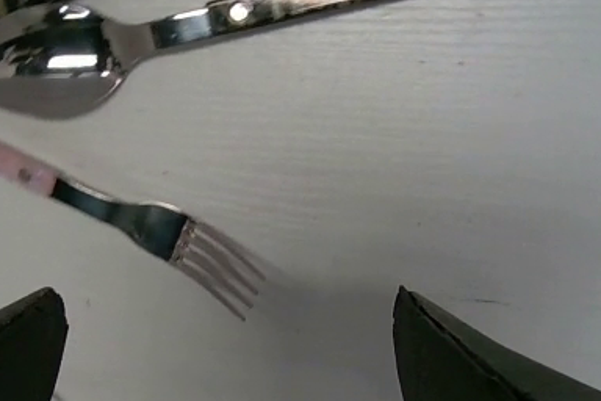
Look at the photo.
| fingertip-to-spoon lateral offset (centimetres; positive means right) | -7.1 |
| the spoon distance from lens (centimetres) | 23.1 |
